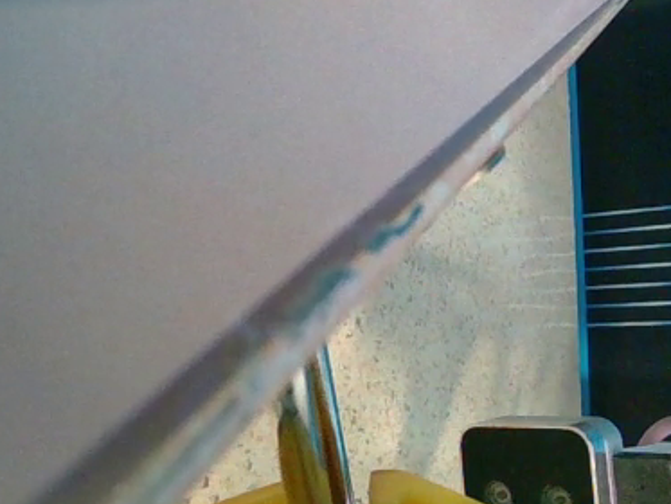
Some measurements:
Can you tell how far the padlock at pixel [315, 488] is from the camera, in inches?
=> 2.6 inches
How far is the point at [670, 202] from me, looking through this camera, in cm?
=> 66.8 centimeters
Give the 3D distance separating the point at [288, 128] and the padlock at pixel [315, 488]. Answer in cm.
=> 3.6 centimeters
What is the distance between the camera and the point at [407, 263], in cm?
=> 32.4 centimeters
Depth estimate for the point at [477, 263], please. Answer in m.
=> 0.403 meters
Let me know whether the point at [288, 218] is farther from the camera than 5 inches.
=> nope
